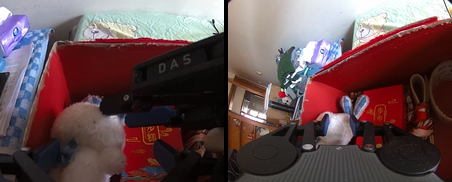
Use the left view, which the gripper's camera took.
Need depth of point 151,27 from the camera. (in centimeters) 48.7 cm or so.
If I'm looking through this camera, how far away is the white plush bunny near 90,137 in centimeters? I'd say 13.6 cm.
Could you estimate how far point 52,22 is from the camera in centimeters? Somewhere near 57.6 cm.
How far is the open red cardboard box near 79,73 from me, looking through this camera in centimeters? 23.5 cm from the camera.
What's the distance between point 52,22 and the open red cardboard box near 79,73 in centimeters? 44.2 cm or so.
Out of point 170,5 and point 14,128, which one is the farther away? Point 170,5 is more distant.
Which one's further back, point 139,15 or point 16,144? Point 139,15 lies farther out.
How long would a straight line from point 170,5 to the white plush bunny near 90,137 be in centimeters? Roughly 57.3 cm in a straight line.
